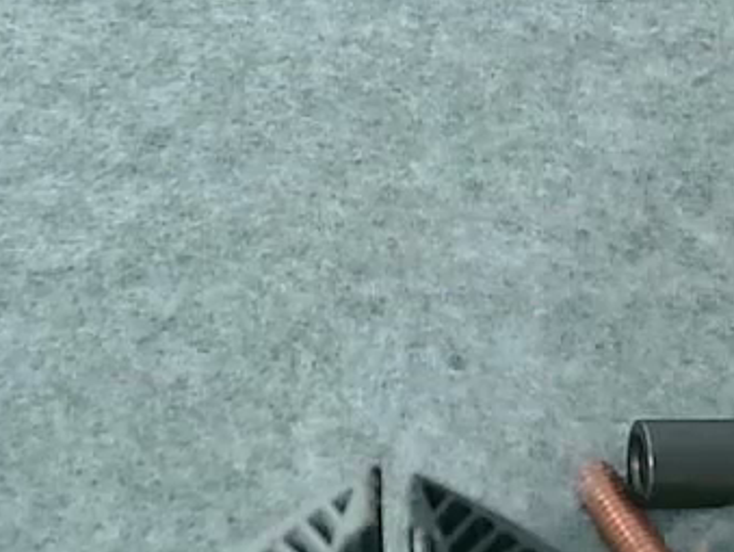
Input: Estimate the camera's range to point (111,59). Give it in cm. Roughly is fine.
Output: 27
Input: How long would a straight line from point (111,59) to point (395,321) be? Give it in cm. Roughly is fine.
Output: 11
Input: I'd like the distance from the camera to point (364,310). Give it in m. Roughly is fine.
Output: 0.22
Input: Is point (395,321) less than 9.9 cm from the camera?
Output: no
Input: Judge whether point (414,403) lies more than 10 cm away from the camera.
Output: yes
